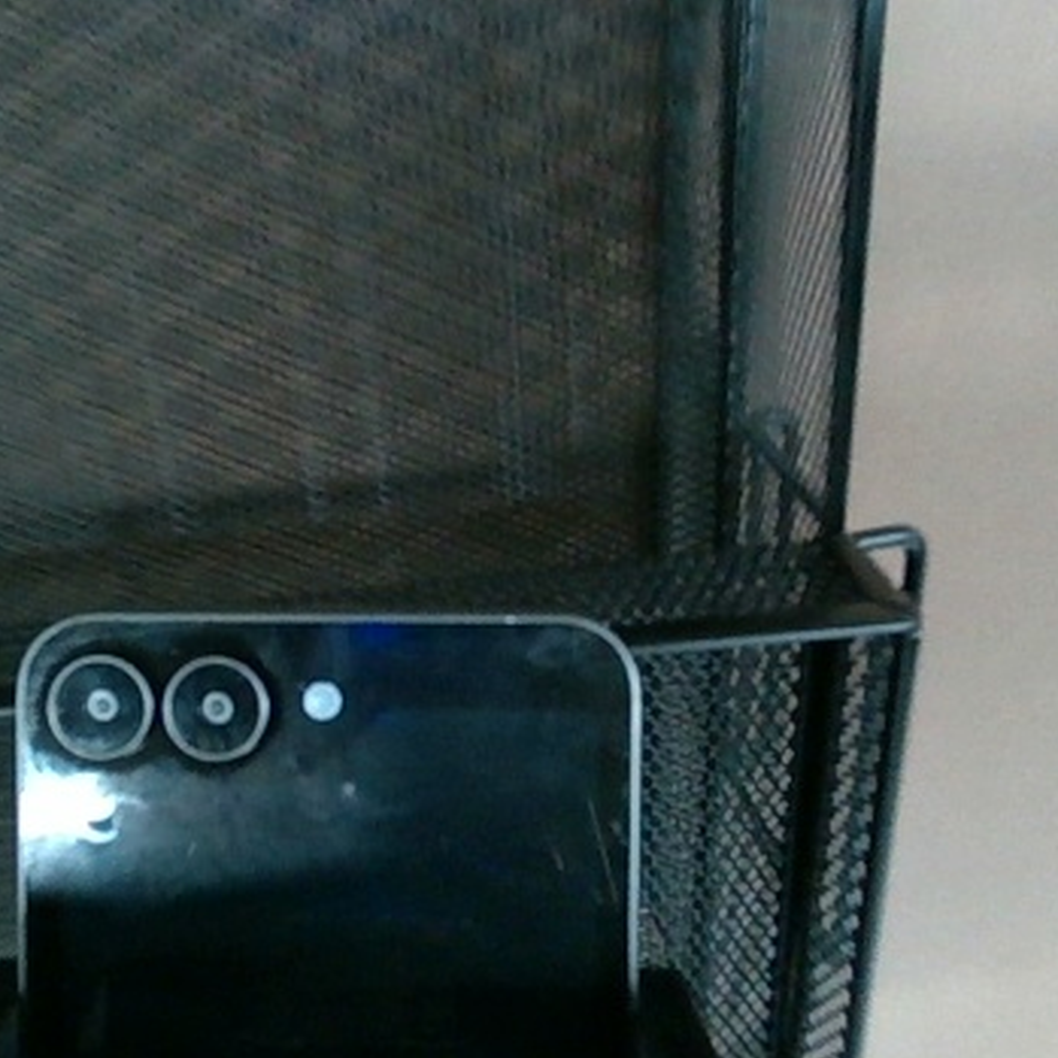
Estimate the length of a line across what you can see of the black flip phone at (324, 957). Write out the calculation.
Physical span ~ 7.7 cm
Endpoints: (22, 957), (638, 957)
Span in pixels = 638 - 22 = 616 px
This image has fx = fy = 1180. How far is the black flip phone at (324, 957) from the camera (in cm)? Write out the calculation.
Distance from the camera = focal length * physical span / span in pixels = 1180 * 7.7 / 616 = 14.8 cm
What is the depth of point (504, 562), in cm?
32.8
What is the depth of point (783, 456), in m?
0.214
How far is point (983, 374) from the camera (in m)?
0.316
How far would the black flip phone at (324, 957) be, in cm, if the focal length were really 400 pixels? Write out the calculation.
Distance from the camera = focal length * physical span / span in pixels = 400 * 7.7 / 616 = 5.0 cm
